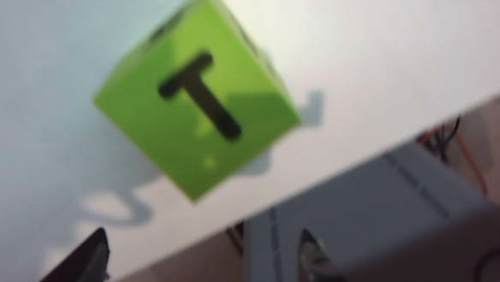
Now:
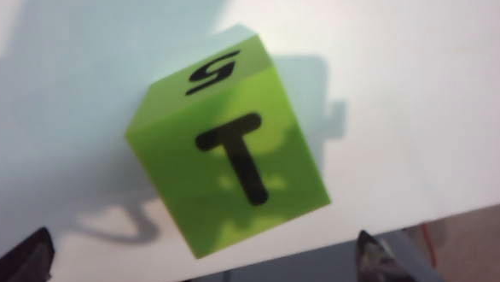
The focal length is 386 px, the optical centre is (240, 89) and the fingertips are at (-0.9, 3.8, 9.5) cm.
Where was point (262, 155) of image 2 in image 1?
[224, 91]
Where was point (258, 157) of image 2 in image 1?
[221, 94]
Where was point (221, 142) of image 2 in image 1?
[181, 85]
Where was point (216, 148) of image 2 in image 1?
[178, 93]
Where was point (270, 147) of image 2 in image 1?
[229, 80]
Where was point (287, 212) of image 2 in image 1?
[263, 138]
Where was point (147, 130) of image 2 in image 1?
[111, 92]
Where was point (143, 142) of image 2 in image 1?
[111, 104]
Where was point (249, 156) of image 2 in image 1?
[212, 95]
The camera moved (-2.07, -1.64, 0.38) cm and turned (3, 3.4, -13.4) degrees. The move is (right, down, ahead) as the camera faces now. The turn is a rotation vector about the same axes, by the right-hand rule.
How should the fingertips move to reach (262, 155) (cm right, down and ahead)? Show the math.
Match in image 1: (224, 91)
Lens distortion: small
Corrected for the turn = (224, 91) rotated by (-3, -3.4, 13.4) degrees = (199, 105)
Disparity in x = 199 − 262 = -63 px
Pixels from centre = 199 − 240 = -41 px
Depth = (focal length × move right − pixels from centre × move ahead) / disparity = (386 × (-2.07) − (-41) × 0.38) / (-63) = (-799.02 − (-15.58)) / (-63) = -783.44 / (-63) = 12.4 cm
Right of the camera = (x − centre x) × depth / focal length = (262 − 240) × 12.4 / 386 = 0.7 cm
Down from the camera = (y − centre y) × depth / focal length = (155 − 89) × 12.4 / 386 = 2.1 cm
Offset = (right, down, depth) − fingertips = (0.7, 2.1, 12.4) − (-0.9, 3.8, 9.5) = (1.6, -1.7, 2.9) cm
Would the fingertips close on that exact spot? no
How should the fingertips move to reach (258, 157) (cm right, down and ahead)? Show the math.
Match in image 1: (221, 94)
Lens distortion: small
Corrected for the turn = (221, 94) rotated by (-3, -3.4, 13.4) degrees = (195, 107)
Disparity in x = 195 − 258 = -63 px
Pixels from centre = 195 − 240 = -45 px
Depth = (focal length × move right − pixels from centre × move ahead) / disparity = (386 × (-2.07) − (-45) × 0.38) / (-63) = (-799.02 − (-17.1)) / (-63) = -781.92 / (-63) = 12.4 cm
Right of the camera = (x − centre x) × depth / focal length = (258 − 240) × 12.4 / 386 = 0.6 cm
Down from the camera = (y − centre y) × depth / focal length = (157 − 89) × 12.4 / 386 = 2.2 cm
Offset = (right, down, depth) − fingertips = (0.6, 2.2, 12.4) − (-0.9, 3.8, 9.5) = (1.5, -1.6, 2.9) cm
Would the fingertips close on that exact spot? no
